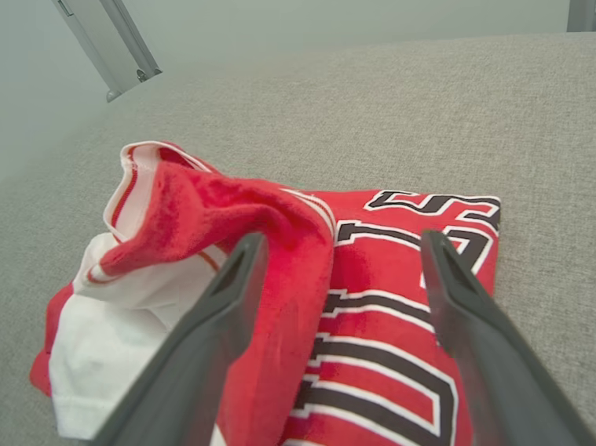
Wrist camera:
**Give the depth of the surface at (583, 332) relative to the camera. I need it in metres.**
about 0.138 metres

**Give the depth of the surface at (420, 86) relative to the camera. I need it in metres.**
about 0.297 metres

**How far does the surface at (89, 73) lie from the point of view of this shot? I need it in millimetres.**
about 948 millimetres

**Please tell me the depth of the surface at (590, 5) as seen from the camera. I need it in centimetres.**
about 50.4 centimetres

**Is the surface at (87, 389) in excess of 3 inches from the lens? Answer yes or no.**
yes

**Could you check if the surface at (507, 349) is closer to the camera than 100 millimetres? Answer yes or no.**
yes

